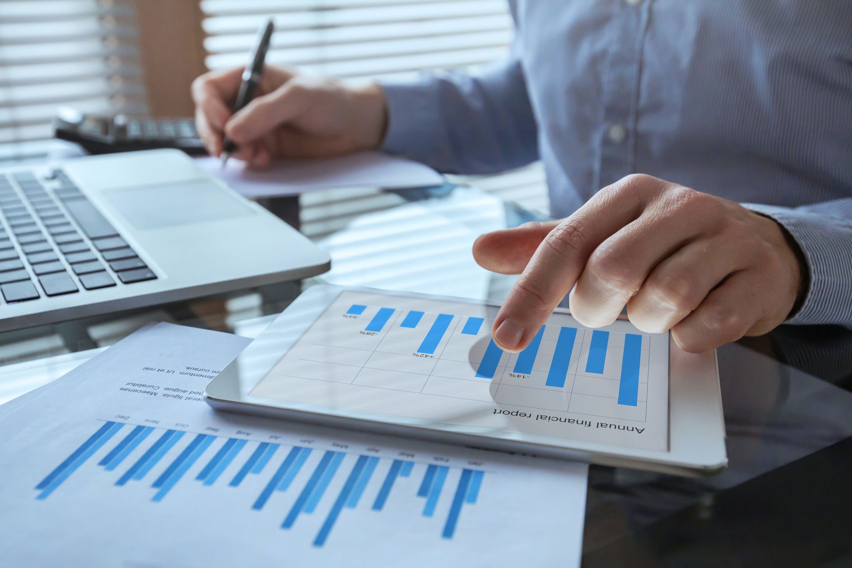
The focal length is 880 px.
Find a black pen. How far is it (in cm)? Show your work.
Position in the image: (250, 79)
Opposite edges: (222, 166), (271, 18)
Size in pixels = sqrt((271 - 222)^2 + (166 - 18)^2) = 156 px
Real size ≈ 13.8 cm
Depth = focal length * real size / size in pixels = 880 * 13.8 / 156 = 77.8 cm
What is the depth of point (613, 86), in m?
0.729
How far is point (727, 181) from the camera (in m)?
0.681
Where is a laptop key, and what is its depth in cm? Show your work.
Position in the image: (89, 219)
Opposite edges: (65, 200), (113, 236)
Size in pixels = sqrt((113 - 65)^2 + (236 - 200)^2) = 60 px
Real size ≈ 4.0 cm
Depth = focal length * real size / size in pixels = 880 * 4.0 / 60 = 58.7 cm
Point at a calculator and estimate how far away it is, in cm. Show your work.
Position in the image: (125, 132)
Opposite edges: (53, 127), (200, 139)
Size in pixels = sqrt((200 - 53)^2 + (139 - 127)^2) = 147 px
Real size ≈ 13.4 cm
Depth = focal length * real size / size in pixels = 880 * 13.4 / 147 = 80.2 cm
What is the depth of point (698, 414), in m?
0.431
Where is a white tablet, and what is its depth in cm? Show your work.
Position in the image: (481, 379)
Opposite edges: (243, 353), (720, 413)
Size in pixels = sqrt((720 - 243)^2 + (413 - 353)^2) = 481 px
Real size ≈ 24.5 cm
Depth = focal length * real size / size in pixels = 880 * 24.5 / 481 = 44.8 cm
